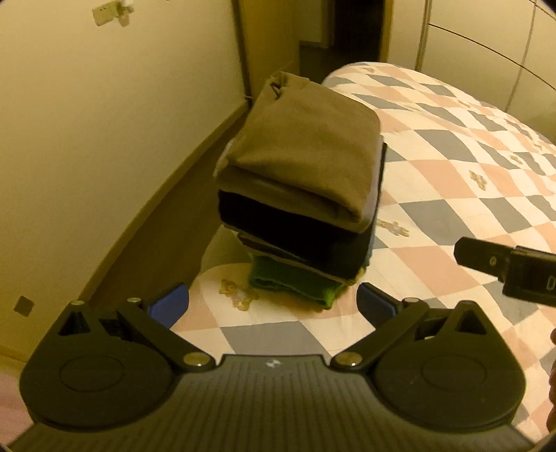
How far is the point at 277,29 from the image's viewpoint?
60.13 inches

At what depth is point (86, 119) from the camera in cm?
77.9

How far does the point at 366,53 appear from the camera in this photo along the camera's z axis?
2441mm

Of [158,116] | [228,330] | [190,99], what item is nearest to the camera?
[228,330]

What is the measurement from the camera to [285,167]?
0.271m

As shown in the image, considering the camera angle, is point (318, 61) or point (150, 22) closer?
point (150, 22)

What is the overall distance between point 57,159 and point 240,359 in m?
1.089

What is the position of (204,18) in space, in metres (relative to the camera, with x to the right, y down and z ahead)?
(-0.371, -1.106, 1.051)

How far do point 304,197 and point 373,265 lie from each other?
260 millimetres

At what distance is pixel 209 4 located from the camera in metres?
1.020

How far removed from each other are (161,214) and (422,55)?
2.164m

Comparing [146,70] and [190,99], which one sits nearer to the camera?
[146,70]

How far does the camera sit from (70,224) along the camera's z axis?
2.828 feet

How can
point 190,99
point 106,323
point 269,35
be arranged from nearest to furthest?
point 106,323
point 190,99
point 269,35

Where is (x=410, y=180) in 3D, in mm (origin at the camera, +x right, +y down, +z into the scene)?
(346, -105, 580)

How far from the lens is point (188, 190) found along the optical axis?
4.516 feet

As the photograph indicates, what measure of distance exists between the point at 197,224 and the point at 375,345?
1.242 m

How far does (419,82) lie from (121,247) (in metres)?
1.646

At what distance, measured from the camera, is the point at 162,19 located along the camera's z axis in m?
0.846

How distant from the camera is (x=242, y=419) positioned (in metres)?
0.041

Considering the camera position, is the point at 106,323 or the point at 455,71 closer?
the point at 106,323

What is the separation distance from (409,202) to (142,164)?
3.821 ft

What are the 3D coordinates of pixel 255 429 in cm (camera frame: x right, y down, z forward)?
(-0.3, 4.0, 3.9)
